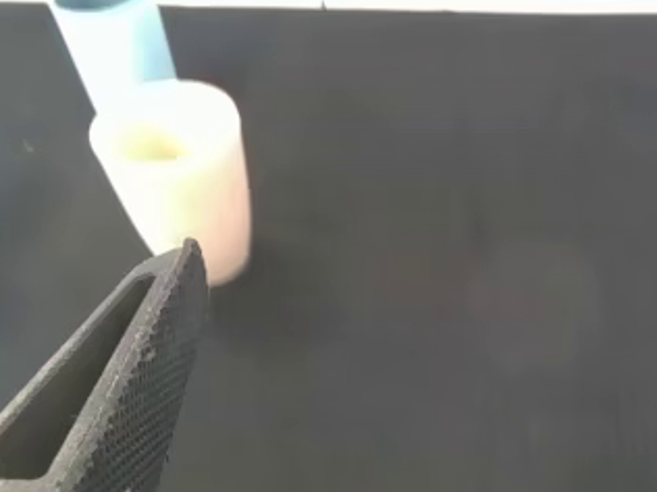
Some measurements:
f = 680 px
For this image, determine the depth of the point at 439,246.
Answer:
roughly 16.4 inches
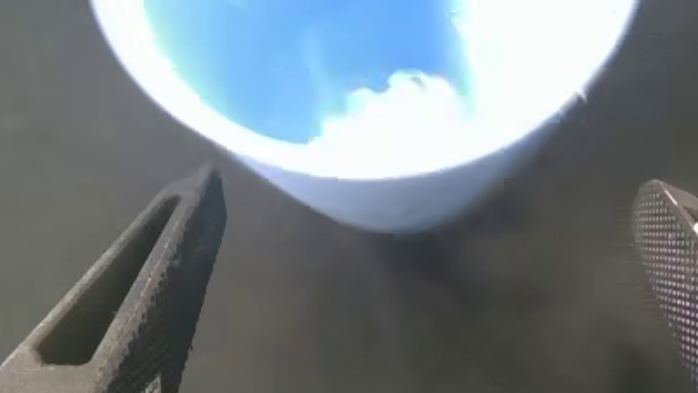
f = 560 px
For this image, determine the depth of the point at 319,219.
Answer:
roughly 7.0 inches
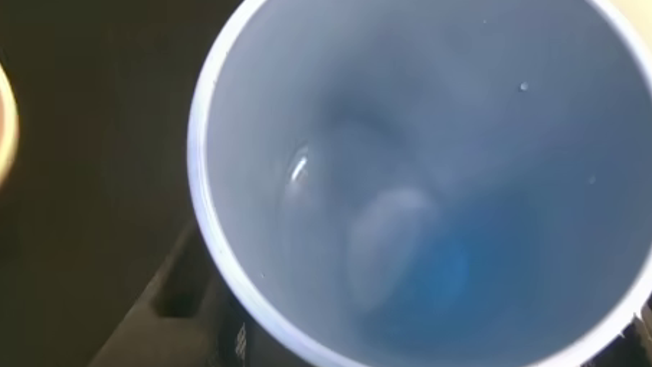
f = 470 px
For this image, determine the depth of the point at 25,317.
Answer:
roughly 10.2 inches
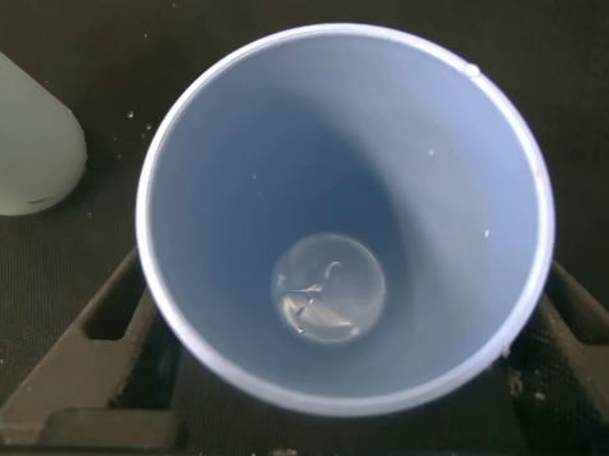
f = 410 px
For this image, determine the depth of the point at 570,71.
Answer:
roughly 7.6 inches
